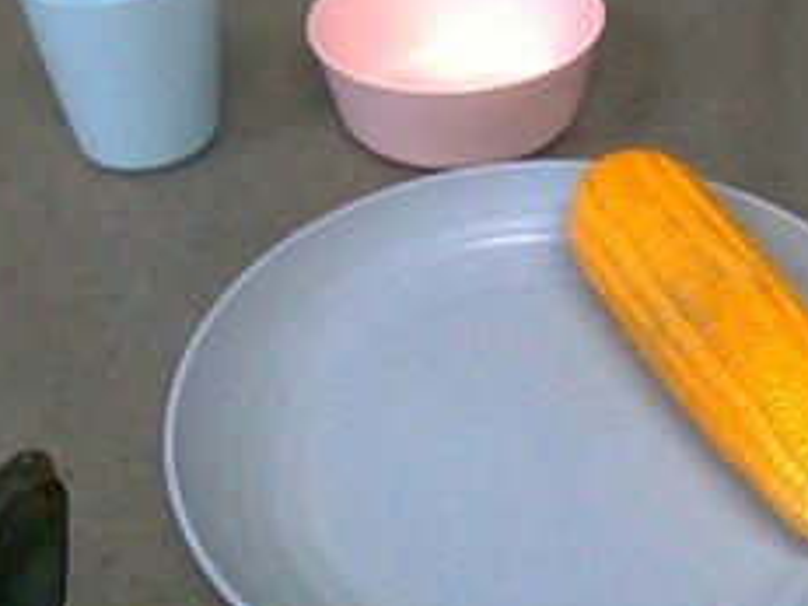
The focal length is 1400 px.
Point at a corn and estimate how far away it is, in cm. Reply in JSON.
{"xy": [750, 341], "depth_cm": 39.3}
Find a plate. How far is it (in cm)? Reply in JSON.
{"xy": [421, 471], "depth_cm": 41.1}
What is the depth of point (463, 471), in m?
0.411
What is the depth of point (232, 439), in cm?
41.1
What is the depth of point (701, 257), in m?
0.420
